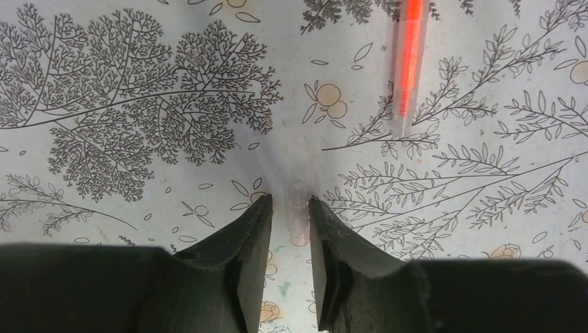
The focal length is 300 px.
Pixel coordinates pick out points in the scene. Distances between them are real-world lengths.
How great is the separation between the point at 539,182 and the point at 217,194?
15.9 cm

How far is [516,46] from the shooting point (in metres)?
0.12

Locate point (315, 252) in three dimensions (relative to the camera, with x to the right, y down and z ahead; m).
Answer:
(0.008, 0.034, 0.122)

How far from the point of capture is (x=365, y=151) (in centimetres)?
13.9

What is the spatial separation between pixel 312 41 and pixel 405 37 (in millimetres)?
36

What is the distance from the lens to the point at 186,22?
11.8 centimetres

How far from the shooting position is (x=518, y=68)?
0.402 ft

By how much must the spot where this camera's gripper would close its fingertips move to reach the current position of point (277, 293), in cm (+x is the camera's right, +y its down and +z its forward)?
(-0.8, 5.5, 2.8)

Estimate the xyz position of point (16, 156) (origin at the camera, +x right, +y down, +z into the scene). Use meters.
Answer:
(-0.135, -0.006, 0.144)

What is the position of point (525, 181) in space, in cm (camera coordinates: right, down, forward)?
(11.2, 0.6, 14.4)

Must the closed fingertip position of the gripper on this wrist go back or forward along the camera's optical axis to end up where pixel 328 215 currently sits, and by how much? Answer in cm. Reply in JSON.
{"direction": "back", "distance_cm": 3.3}

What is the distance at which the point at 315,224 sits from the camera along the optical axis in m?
0.12

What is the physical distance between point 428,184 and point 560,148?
6.1 centimetres

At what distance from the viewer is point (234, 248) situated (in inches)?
3.31

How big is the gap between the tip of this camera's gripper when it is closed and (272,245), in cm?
2.8

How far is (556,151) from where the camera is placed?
13.7 centimetres

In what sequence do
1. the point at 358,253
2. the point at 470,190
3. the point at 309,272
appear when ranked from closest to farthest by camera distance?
the point at 358,253, the point at 470,190, the point at 309,272

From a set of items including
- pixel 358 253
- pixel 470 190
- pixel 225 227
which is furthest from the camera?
pixel 470 190

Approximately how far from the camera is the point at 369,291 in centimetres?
4.6

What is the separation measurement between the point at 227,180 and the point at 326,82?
0.07 m

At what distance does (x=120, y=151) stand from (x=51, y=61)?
4.5cm

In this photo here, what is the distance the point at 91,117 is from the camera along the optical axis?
13.5 cm

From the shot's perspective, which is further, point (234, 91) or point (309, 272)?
point (309, 272)

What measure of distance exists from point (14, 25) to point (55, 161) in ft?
0.20

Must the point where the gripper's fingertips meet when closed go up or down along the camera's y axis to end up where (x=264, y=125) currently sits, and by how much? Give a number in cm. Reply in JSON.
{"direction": "up", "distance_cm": 3.8}

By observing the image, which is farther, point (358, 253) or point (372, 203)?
point (372, 203)
